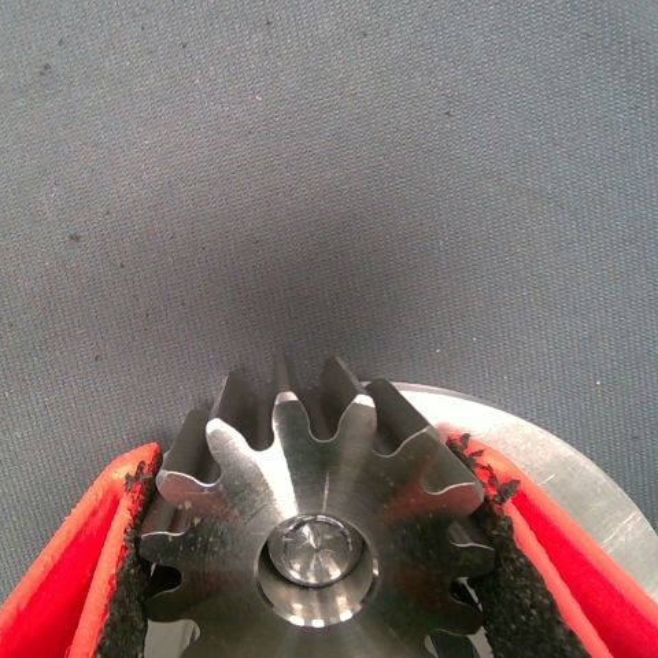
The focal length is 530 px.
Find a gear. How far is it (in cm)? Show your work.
Position in the image: (309, 533)
Edges: (152, 508), (476, 508)
Size in pixels = 476 - 152 = 324 px
True size ≈ 4.5 cm
Depth = focal length * true size / size in pixels = 530 * 4.5 / 324 = 7.4 cm
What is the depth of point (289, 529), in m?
0.07
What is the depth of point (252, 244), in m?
0.10
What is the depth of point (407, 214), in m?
0.11
